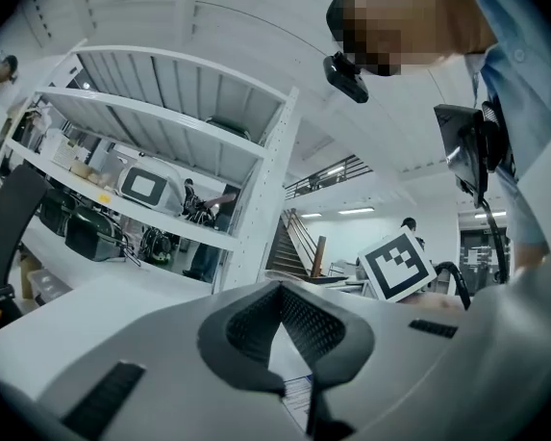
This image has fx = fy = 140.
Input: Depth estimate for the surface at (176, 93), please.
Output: Estimated at 73.2 cm.
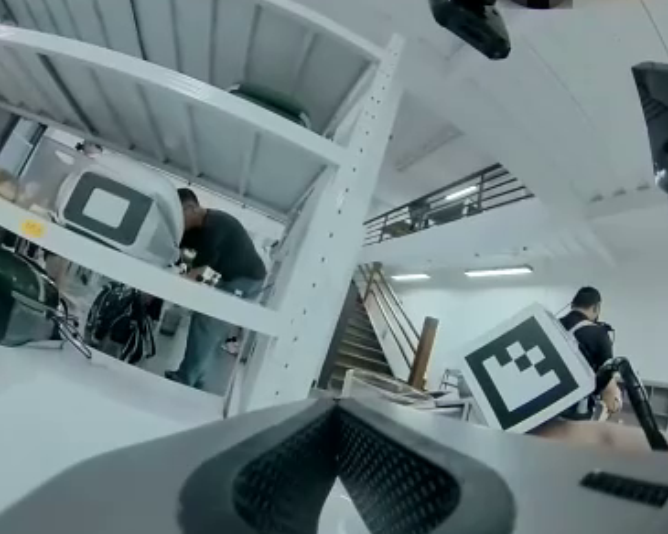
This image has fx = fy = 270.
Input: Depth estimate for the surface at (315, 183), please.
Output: Estimated at 82.8 cm.
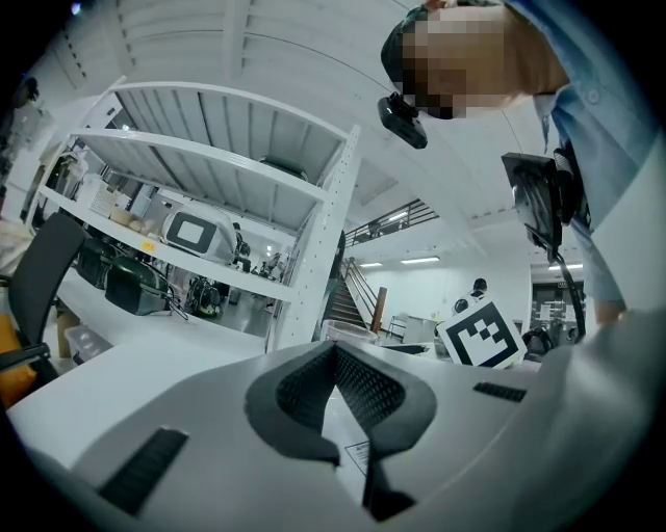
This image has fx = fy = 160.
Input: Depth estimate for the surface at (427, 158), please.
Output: Estimated at 153.4 cm.
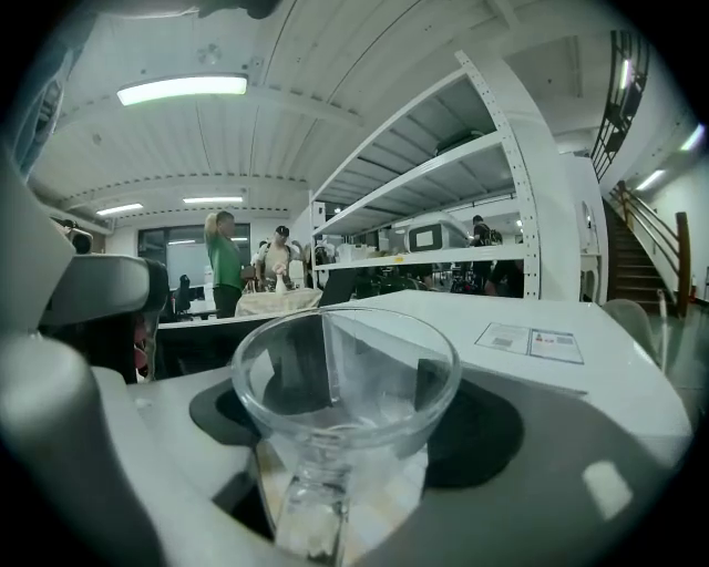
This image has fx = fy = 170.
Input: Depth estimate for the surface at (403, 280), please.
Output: Estimated at 118.8 cm.
